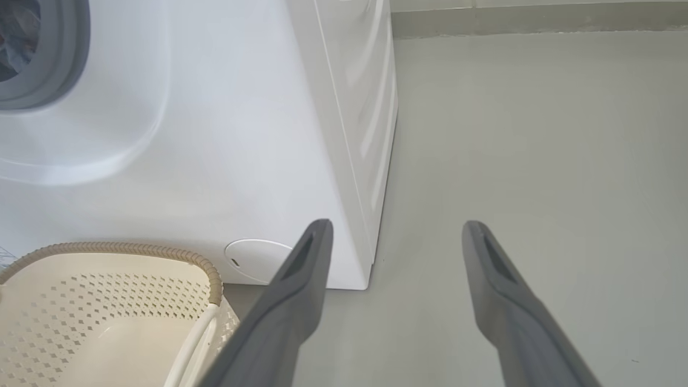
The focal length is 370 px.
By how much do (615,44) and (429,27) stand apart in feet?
1.413

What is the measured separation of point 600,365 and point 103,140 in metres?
0.524

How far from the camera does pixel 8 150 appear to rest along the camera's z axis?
15.88 inches

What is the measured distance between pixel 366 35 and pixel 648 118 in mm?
522

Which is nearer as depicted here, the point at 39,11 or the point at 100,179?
the point at 39,11

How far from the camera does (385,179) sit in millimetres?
570

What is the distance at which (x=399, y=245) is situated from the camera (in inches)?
19.80

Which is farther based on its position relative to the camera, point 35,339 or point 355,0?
point 35,339

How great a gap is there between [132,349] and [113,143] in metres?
0.292

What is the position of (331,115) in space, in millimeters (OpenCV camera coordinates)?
(-9, -62, 298)

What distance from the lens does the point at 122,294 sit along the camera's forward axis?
0.491m

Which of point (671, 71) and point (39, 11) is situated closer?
point (39, 11)

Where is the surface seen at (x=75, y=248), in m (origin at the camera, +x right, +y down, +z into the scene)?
(-0.302, 0.063, 0.446)

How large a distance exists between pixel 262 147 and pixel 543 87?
0.640 m

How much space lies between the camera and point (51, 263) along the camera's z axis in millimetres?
456

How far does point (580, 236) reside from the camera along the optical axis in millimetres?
446

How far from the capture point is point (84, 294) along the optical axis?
0.494 metres

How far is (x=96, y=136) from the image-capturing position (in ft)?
1.164

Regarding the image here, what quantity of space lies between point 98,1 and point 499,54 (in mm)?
794

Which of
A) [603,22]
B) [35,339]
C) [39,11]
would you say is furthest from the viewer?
[603,22]

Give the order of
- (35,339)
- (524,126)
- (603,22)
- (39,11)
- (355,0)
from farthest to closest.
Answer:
(603,22) → (524,126) → (35,339) → (355,0) → (39,11)

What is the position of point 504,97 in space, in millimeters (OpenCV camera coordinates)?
(318, -191, 700)

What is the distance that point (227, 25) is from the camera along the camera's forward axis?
0.748 feet
